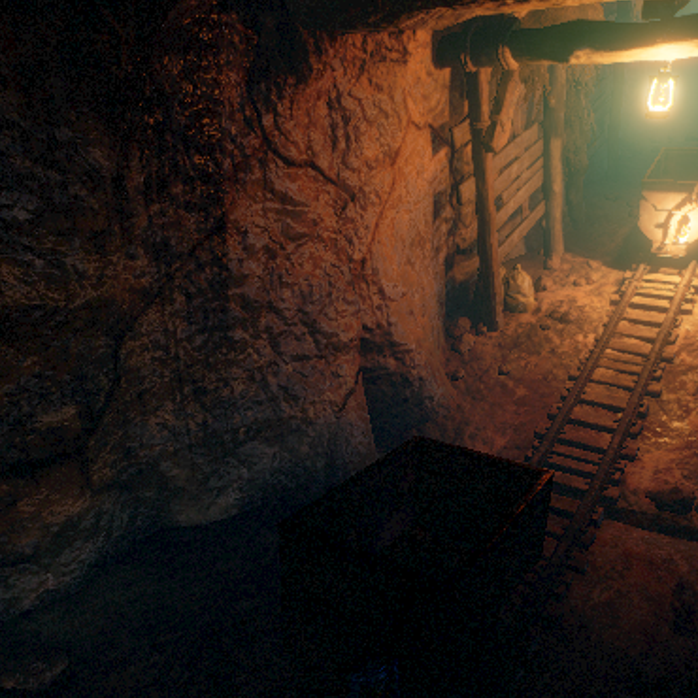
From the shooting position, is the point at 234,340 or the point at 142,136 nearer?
the point at 142,136

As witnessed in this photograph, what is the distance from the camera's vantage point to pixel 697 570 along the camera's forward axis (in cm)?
488

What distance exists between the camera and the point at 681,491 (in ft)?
18.8

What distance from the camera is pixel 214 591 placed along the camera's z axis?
4958 mm

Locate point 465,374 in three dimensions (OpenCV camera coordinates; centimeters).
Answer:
(167, 37, 844)

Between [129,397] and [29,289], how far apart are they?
1355 millimetres

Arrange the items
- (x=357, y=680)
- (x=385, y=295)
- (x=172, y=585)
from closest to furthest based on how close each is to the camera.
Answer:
(x=357, y=680) < (x=172, y=585) < (x=385, y=295)

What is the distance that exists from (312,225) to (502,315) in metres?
4.17

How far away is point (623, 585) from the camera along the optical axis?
476 centimetres

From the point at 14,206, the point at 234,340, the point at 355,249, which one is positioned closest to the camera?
the point at 14,206

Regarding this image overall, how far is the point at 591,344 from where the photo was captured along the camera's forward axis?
826 centimetres

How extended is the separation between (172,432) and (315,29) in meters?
3.53

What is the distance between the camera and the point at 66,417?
445 cm

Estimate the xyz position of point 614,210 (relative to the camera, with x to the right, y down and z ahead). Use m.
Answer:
(5.27, -2.73, 11.79)

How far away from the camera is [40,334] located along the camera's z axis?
4086 millimetres

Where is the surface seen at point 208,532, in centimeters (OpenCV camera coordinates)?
(-133, 178, 583)

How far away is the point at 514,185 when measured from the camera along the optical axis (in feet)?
30.3

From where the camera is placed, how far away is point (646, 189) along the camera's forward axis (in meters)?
9.00

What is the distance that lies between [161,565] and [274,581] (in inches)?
41.9

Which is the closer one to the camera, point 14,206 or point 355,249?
point 14,206

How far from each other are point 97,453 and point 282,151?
2.95 meters

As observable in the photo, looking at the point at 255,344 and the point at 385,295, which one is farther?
the point at 385,295

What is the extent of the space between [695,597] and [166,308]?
16.3 ft
